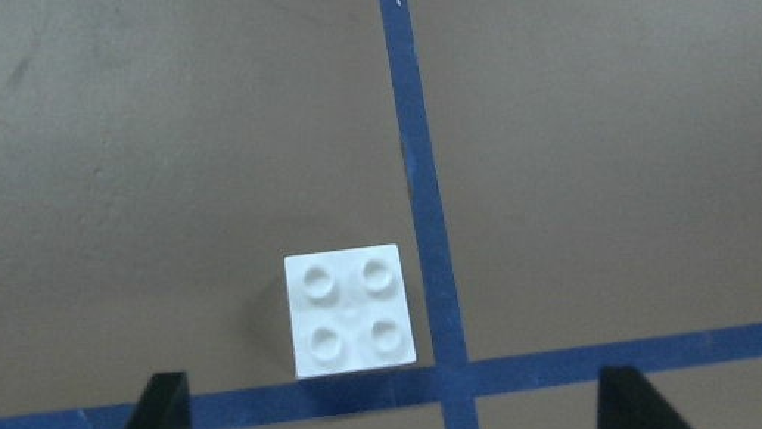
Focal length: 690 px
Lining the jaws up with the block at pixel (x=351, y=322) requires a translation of 0.9 centimetres to the left and 0.7 centimetres up.
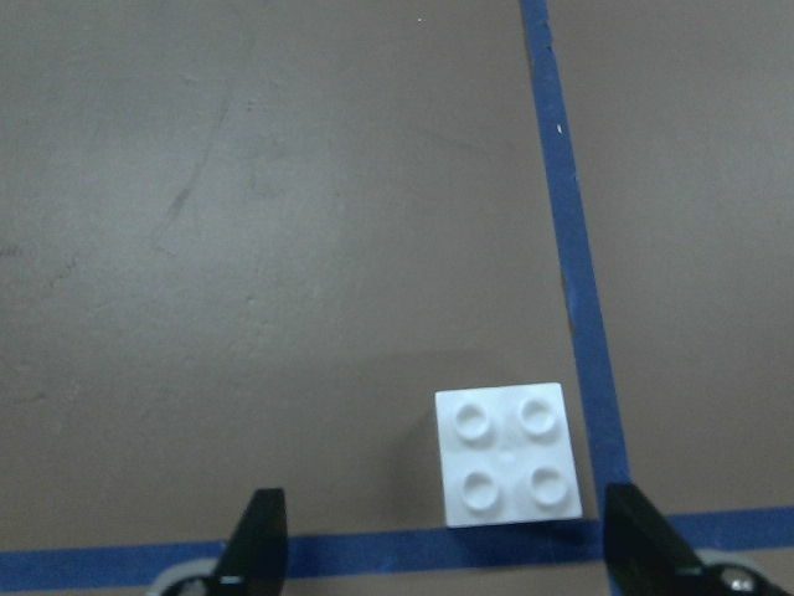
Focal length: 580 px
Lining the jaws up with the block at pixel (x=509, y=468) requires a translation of 1.5 centimetres to the right and 1.9 centimetres up.
